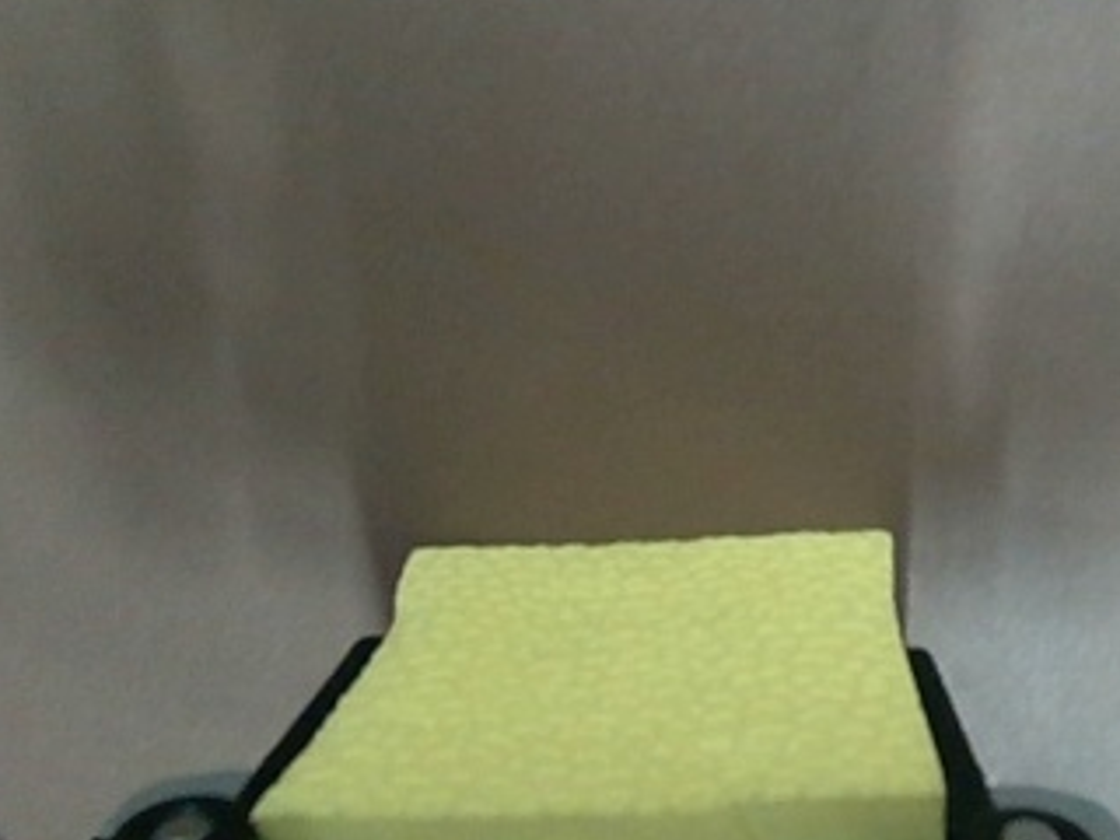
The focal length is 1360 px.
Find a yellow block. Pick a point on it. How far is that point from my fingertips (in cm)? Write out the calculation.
Where the fingertips would meet: at (643, 755), depth ≈ 16.4 cm
Yellow block: at (614, 813), depth ≈ 10.9 cm
Forward = object depth - fingertip depth = 10.9 - 16.4 = -5.5 cm
Right of the fingertips ≈ 0.1 cm
Down from the fingertips ≈ -1.6 cm
Straight-line distance = √(forward² + right² + down²) = √((-5.5)² + 0.1² + (-1.6)²) = 5.7 cm
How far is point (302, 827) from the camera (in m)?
0.112
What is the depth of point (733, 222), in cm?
16.1
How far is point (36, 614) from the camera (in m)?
0.177
